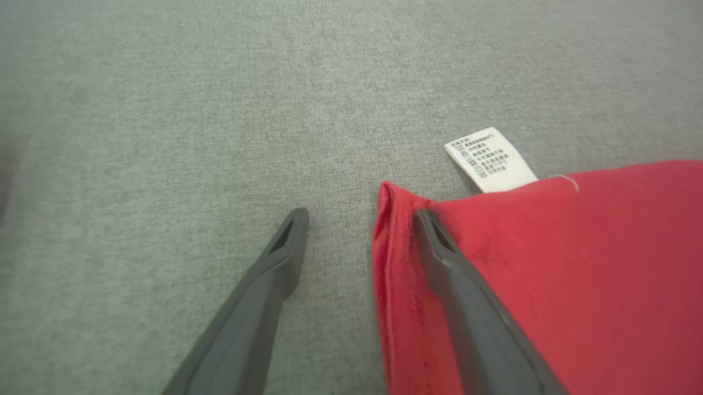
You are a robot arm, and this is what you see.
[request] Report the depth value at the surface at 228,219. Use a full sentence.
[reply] Seen from the camera, the surface at 228,219 lies at a depth of 94 mm.
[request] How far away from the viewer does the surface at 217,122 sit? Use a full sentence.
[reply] The camera is separated from the surface at 217,122 by 109 mm.
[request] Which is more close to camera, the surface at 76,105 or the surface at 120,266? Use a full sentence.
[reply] Comparing the surface at 76,105 and the surface at 120,266, the smaller distance from the camera belongs to the surface at 120,266.
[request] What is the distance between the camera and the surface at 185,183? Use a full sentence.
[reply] From the look of it, the surface at 185,183 is 98 mm from the camera.
